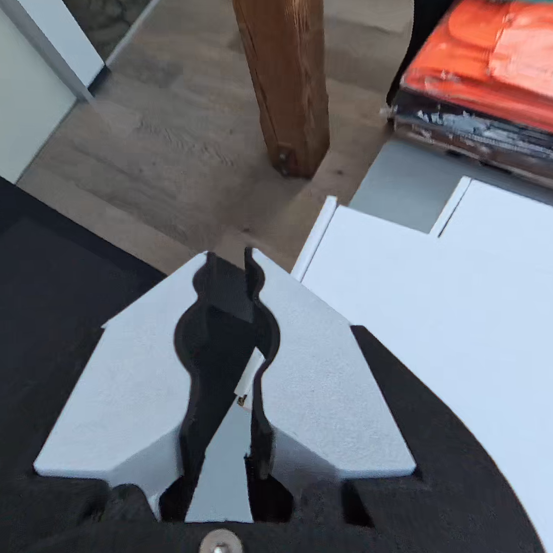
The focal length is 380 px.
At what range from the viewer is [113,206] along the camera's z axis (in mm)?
1756

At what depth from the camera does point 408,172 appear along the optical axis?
778mm

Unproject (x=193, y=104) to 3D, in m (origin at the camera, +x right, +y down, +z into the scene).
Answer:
(-0.420, -0.852, 1.878)

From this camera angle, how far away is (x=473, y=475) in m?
0.07

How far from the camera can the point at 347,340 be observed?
93 millimetres

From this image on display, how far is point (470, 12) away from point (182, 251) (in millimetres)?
1240

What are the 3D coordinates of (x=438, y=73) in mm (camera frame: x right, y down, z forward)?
(247, -316, 640)

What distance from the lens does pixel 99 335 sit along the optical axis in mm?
89

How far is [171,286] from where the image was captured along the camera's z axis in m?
0.11

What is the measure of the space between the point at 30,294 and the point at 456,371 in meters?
0.67

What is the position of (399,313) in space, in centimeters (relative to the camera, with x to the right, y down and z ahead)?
(5.1, 1.6, 16.8)

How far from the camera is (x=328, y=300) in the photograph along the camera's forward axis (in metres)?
0.17

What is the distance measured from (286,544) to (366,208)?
75.4 cm

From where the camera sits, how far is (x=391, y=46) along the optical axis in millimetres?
1790

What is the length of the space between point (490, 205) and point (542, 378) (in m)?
0.11

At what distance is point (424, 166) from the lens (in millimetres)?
778
